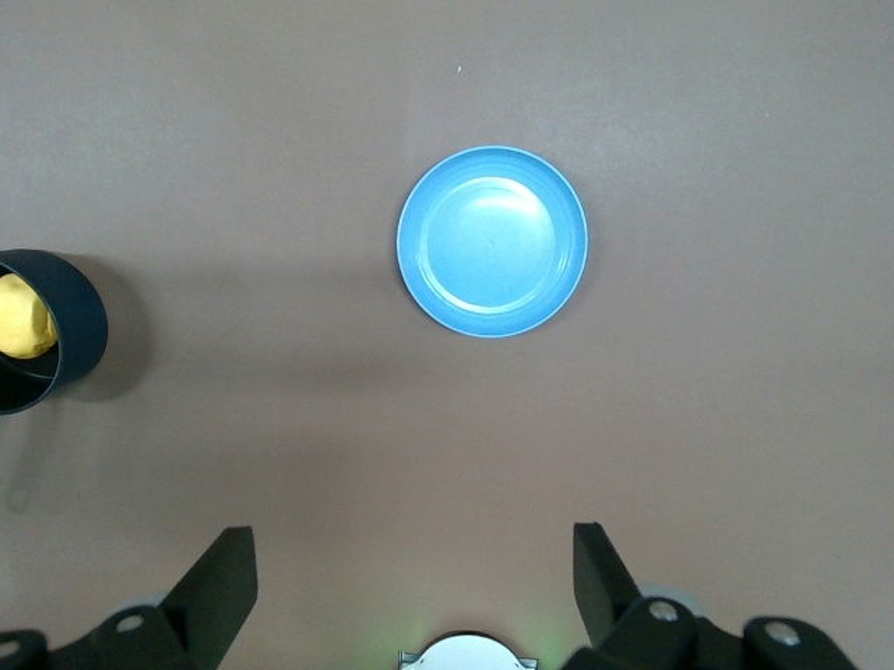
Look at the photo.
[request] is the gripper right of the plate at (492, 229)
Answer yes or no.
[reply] No
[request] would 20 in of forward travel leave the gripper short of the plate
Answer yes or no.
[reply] No
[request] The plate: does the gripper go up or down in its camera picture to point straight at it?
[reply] Up
